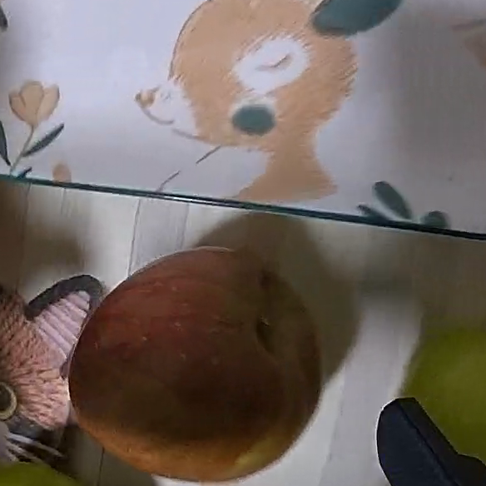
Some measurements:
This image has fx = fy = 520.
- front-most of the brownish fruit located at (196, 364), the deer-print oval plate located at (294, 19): brownish fruit
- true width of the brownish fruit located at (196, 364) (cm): 5.7
